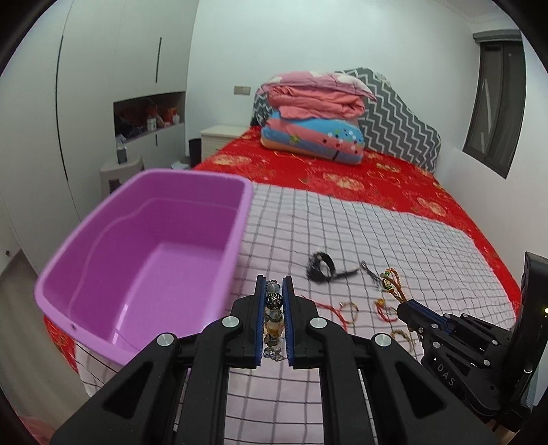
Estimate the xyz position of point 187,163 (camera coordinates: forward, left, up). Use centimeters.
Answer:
(221.6, 101.7, 75.6)

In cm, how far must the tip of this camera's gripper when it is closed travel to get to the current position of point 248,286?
30.0

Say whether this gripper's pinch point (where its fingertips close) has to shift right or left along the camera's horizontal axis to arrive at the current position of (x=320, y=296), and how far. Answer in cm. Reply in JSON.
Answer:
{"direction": "right", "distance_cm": 9.7}

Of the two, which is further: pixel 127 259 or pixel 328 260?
pixel 328 260

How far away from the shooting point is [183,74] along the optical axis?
5.293 feet

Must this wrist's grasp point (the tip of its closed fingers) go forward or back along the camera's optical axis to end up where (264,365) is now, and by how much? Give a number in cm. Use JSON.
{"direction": "forward", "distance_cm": 15.7}

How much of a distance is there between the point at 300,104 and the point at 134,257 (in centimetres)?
112.3

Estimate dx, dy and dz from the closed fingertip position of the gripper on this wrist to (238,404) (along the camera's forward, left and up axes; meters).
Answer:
(0.098, 0.053, -0.228)

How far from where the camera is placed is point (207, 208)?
423 mm

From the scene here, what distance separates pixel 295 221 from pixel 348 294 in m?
0.278

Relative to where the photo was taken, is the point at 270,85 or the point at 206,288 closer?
the point at 206,288

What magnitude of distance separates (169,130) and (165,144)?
0.531 ft

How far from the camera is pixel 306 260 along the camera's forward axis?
1.654ft

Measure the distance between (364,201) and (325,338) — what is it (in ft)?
2.807

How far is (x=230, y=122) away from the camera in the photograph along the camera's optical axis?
78.19 inches

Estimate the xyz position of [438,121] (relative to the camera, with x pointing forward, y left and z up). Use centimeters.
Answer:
(141.3, -164.0, 108.0)

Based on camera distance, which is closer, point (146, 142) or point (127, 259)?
point (127, 259)

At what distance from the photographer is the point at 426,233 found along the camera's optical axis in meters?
0.705

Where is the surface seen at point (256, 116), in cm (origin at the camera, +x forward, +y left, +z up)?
(173.6, 16.8, 103.7)

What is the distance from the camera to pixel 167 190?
15.88 inches

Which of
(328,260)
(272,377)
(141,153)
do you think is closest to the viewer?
(272,377)

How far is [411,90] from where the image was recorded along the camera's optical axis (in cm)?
135.2

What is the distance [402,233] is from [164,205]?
2.491 feet

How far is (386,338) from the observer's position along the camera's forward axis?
2.54 inches

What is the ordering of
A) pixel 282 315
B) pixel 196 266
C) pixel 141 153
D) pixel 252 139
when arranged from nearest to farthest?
pixel 282 315 < pixel 196 266 < pixel 252 139 < pixel 141 153

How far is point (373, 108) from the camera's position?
146.5cm

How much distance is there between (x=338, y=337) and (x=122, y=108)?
240.2 cm
